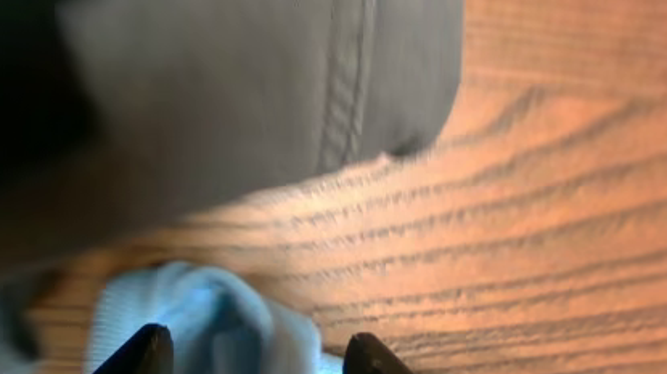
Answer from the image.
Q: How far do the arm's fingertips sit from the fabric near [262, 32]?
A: 5.8 cm.
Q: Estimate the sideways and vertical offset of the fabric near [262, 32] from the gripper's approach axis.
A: 0.1 cm right / 5.3 cm up.
